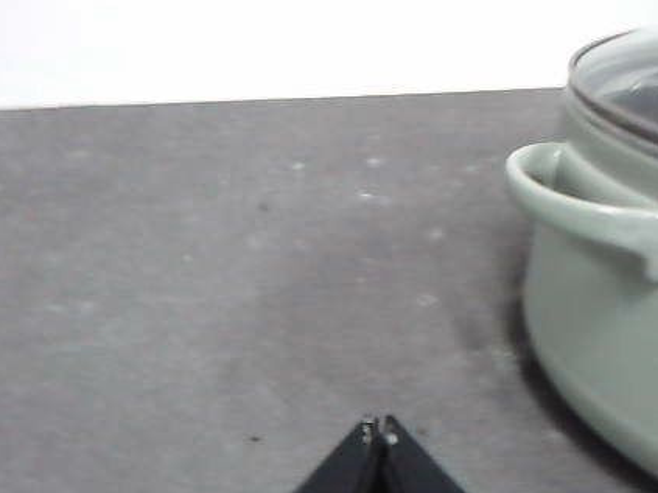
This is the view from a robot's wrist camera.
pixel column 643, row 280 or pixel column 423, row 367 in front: Pixel column 643, row 280.
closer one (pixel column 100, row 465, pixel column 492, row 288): Pixel column 100, row 465.
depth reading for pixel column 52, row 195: 550 mm.
